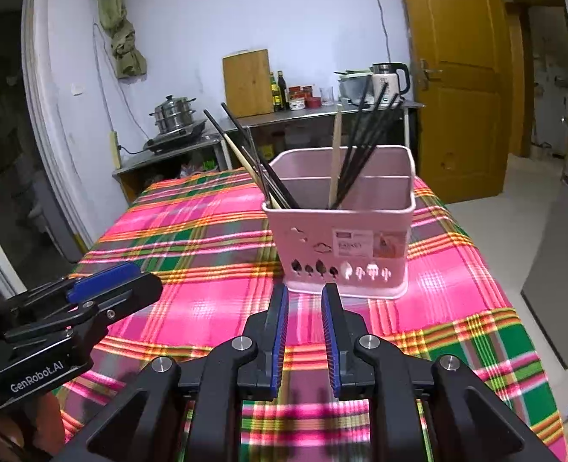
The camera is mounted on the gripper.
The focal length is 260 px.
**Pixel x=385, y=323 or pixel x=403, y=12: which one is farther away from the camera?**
For pixel x=385, y=323 versus pixel x=403, y=12, the deeper object is pixel x=403, y=12.

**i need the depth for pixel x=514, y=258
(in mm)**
The depth at pixel x=514, y=258 is 1033 millimetres.

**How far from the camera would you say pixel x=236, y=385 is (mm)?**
Pixel x=236, y=385 sits 65 millimetres from the camera.

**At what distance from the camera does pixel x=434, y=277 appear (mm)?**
From the viewpoint of this photo, pixel x=434, y=277 is 262 millimetres away.

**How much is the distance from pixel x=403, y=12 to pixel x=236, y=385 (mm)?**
The distance from pixel x=403, y=12 to pixel x=236, y=385 is 2042 millimetres.

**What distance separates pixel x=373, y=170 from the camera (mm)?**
Pixel x=373, y=170 is at a depth of 282 millimetres.

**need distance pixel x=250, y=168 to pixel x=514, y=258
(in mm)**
Measured in 3D, the distance from pixel x=250, y=168 to pixel x=514, y=258 is 1534 millimetres.

